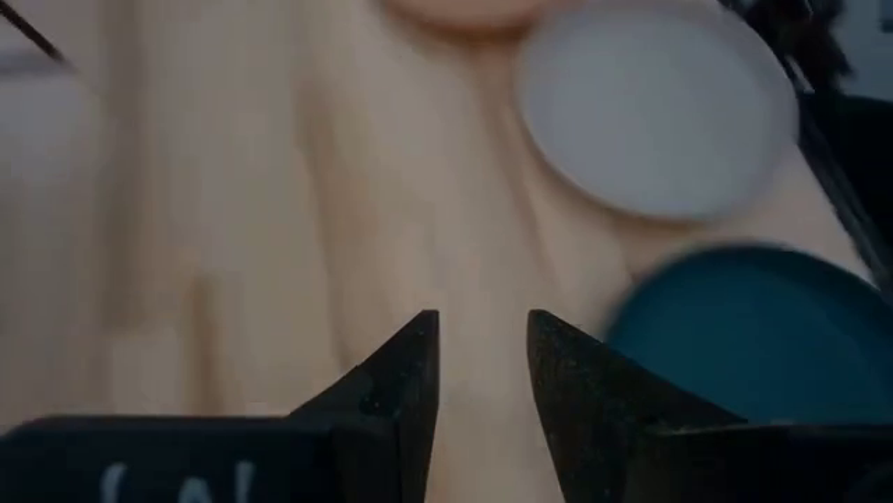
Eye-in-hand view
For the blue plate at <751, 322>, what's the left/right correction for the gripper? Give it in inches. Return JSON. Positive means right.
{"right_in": 7}
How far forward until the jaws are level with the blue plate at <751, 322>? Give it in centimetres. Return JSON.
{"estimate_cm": 15}
